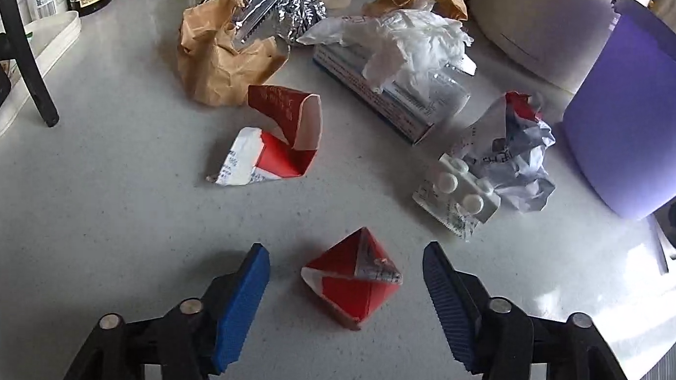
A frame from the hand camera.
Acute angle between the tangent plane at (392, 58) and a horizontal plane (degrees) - 61°
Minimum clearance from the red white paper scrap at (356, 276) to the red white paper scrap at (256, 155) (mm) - 44 millimeters
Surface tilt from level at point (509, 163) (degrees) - 49°
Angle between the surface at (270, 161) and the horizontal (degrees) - 39°
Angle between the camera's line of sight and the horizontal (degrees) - 56°
